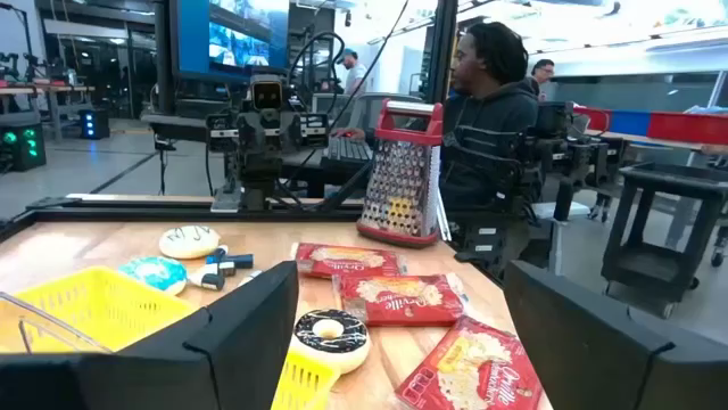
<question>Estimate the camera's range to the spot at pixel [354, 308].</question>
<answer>~43.5 centimeters</answer>
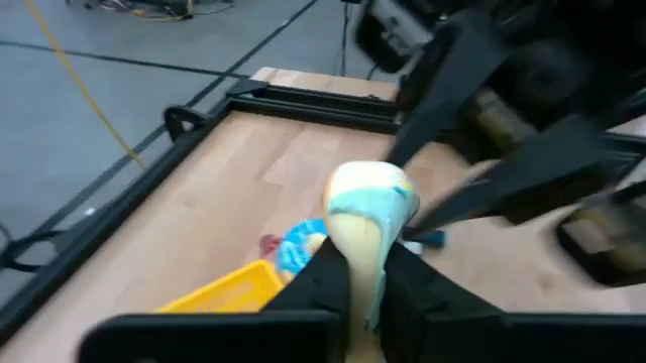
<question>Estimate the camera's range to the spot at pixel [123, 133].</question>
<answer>~206.0 centimeters</answer>
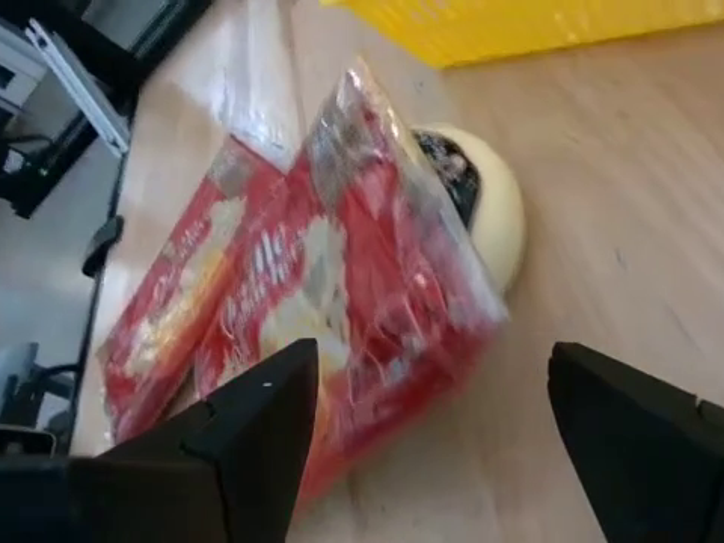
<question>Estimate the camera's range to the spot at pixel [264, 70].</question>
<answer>~34.5 centimeters</answer>
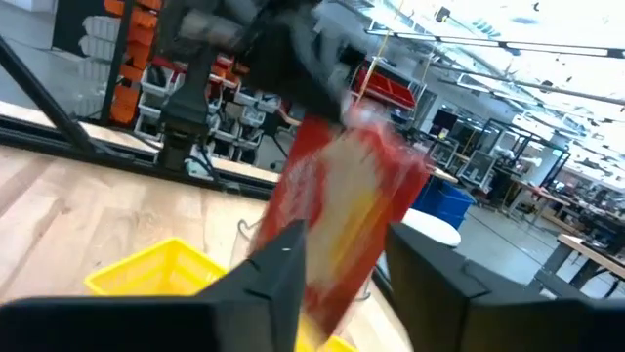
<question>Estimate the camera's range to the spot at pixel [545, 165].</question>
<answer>~478.6 centimeters</answer>
